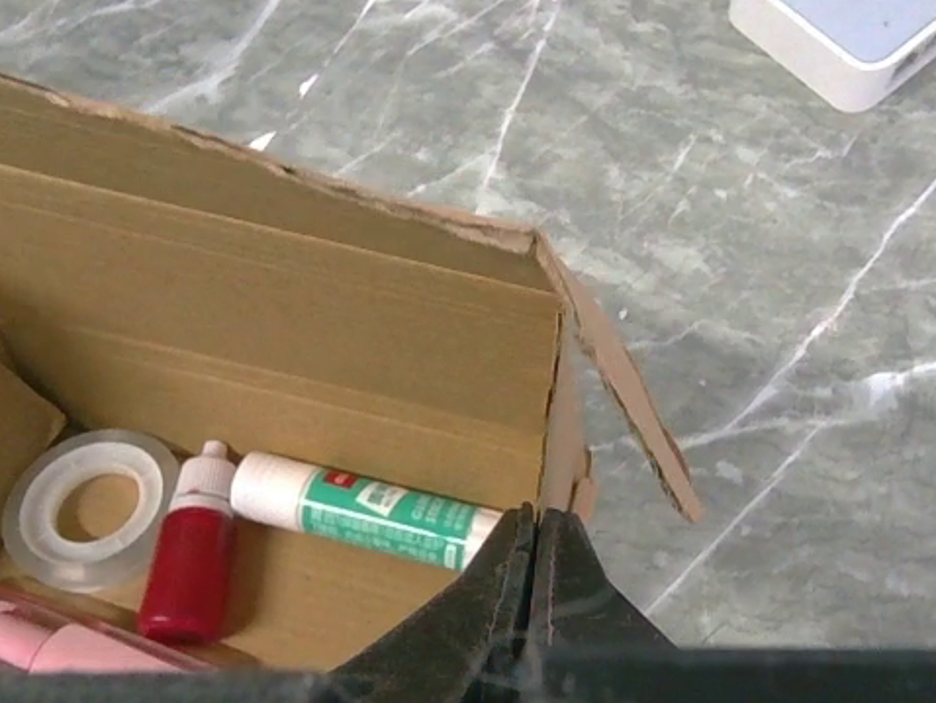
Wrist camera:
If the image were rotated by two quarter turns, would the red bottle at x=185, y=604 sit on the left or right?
right
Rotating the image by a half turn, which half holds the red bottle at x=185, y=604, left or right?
right
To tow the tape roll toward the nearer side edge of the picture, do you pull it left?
yes
